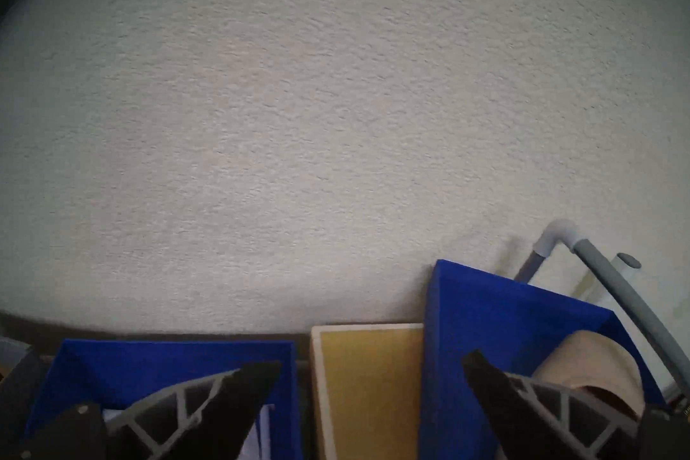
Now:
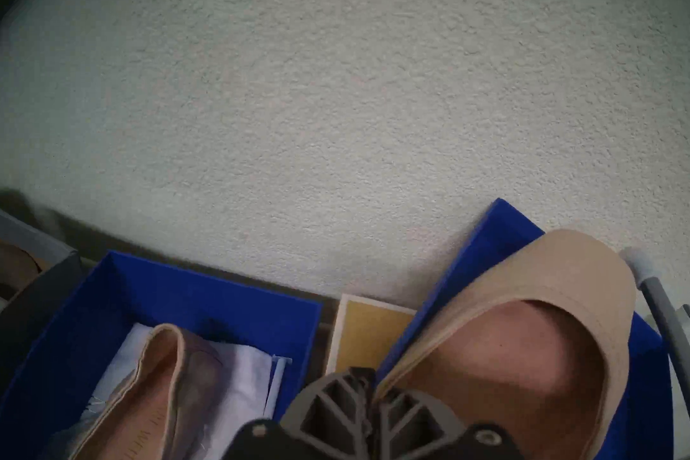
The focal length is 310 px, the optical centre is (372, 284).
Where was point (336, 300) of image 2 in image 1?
[306, 334]
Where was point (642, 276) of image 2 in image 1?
[573, 241]
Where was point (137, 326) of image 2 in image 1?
[107, 412]
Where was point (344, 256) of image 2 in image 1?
[302, 288]
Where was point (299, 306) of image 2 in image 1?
[273, 347]
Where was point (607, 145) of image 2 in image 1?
[516, 134]
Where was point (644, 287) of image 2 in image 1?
[577, 251]
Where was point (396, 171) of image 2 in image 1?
[336, 198]
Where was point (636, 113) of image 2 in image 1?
[537, 100]
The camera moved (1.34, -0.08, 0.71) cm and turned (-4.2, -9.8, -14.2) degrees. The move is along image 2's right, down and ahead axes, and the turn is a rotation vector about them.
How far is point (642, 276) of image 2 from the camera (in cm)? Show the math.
Same point in image 1: (573, 241)
Lens distortion: too large to triangulate
Depth ~ 17.2 cm
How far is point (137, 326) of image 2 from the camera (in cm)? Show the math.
Same point in image 1: (107, 412)
Lens distortion: too large to triangulate
Depth ~ 25.2 cm
